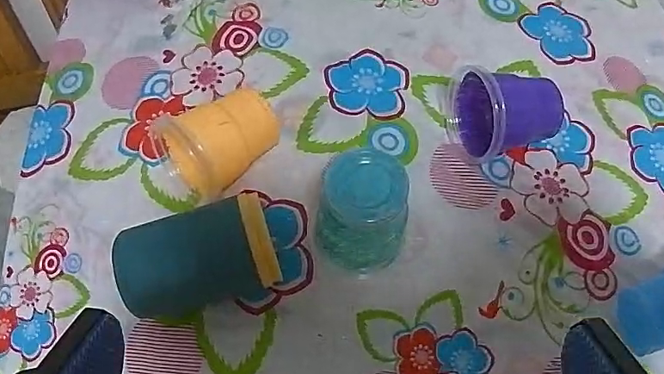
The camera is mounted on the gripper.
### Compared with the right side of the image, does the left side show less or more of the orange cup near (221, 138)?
more

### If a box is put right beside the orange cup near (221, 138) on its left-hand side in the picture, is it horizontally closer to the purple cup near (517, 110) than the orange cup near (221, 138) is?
no

